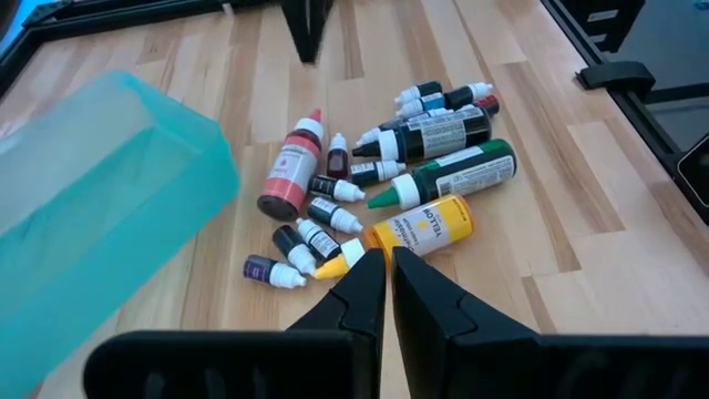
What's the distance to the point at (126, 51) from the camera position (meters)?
Roughly 0.504 meters.
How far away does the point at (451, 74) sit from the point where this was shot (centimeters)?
About 38.9 centimeters.
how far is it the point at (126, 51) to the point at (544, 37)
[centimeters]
~55.0 centimeters
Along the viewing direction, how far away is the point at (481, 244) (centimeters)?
Looks like 27.5 centimeters.
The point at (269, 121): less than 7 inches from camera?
Nope
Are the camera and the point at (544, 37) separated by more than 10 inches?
Yep
